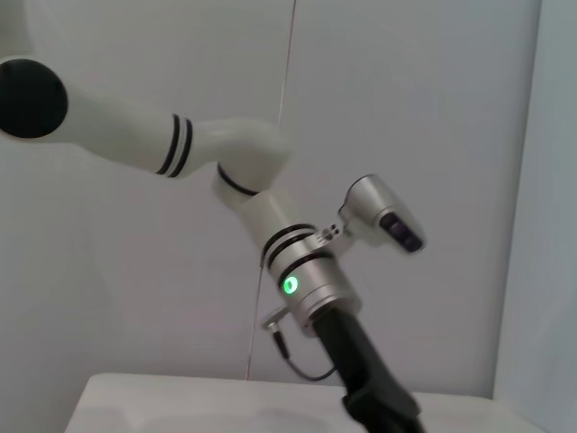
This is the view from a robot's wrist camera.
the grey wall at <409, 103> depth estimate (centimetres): 85.2
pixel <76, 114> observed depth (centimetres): 43.7
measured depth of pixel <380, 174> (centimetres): 85.2
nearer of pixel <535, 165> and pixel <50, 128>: pixel <50, 128>
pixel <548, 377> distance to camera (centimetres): 82.2
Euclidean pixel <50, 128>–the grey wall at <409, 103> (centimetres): 55.9
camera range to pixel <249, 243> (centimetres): 80.8
